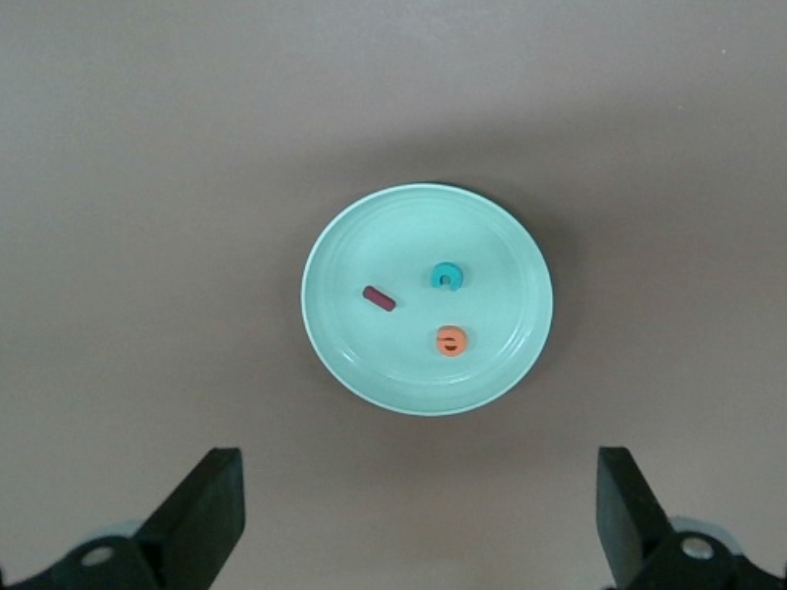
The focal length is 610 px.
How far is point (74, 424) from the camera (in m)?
0.543
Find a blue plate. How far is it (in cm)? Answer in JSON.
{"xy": [387, 241], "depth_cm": 48.3}
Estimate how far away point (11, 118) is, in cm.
46.5
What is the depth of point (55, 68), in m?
0.454
